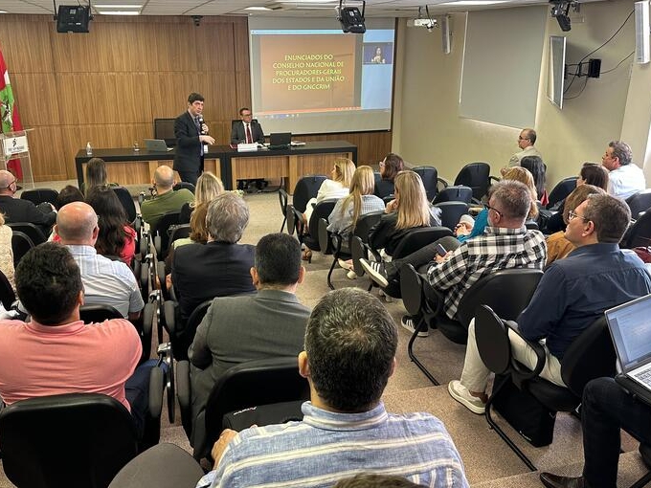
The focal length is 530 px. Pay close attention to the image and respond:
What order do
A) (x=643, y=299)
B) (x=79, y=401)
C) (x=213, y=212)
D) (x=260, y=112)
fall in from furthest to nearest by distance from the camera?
(x=260, y=112) > (x=213, y=212) > (x=643, y=299) > (x=79, y=401)

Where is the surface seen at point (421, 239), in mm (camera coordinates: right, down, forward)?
(655, -30, 3687)

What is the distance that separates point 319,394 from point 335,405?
4 cm

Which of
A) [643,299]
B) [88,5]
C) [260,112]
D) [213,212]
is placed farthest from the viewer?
[260,112]

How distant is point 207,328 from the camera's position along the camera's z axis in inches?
80.2

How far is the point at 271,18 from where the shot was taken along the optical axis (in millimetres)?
9482

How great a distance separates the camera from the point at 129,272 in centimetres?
282

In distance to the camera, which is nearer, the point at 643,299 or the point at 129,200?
the point at 643,299

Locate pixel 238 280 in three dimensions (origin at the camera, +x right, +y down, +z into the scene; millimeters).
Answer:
(-453, 192, 2774)

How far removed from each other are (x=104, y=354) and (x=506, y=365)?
1.80 meters

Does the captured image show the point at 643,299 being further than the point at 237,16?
No

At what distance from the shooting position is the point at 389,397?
309 centimetres

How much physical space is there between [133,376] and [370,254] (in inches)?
88.9

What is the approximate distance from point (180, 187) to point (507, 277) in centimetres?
363

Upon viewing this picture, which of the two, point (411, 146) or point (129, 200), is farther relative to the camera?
point (411, 146)

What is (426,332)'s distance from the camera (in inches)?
159

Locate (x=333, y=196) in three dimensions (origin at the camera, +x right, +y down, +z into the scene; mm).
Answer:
(76, -457, 5165)

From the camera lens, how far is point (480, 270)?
2.96 m

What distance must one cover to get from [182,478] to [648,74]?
6.14m

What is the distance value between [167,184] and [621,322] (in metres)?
3.81

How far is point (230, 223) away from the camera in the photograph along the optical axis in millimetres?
2777

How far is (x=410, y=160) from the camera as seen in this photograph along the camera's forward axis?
10.8m

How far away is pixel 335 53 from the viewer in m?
10.0
